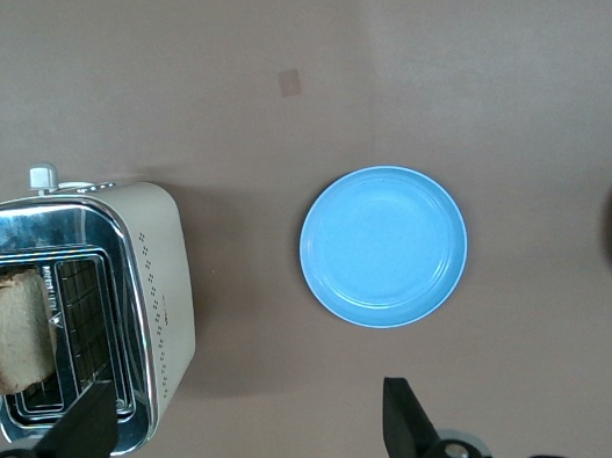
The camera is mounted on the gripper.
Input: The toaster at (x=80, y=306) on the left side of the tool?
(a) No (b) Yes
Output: b
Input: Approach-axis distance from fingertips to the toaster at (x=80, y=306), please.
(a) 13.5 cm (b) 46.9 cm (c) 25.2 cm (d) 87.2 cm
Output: c
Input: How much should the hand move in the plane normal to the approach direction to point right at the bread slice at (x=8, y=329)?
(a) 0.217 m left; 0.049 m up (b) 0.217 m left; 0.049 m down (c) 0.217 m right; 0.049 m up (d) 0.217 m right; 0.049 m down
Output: b
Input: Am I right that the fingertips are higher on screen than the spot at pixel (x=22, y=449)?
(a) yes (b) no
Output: a
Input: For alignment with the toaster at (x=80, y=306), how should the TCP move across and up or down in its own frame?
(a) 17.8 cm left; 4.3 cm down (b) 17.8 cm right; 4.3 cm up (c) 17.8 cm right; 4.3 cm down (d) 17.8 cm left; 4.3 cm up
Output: a
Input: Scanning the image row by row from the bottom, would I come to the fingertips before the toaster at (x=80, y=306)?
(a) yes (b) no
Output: a
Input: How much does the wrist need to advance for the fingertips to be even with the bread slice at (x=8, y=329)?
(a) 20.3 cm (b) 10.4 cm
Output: a
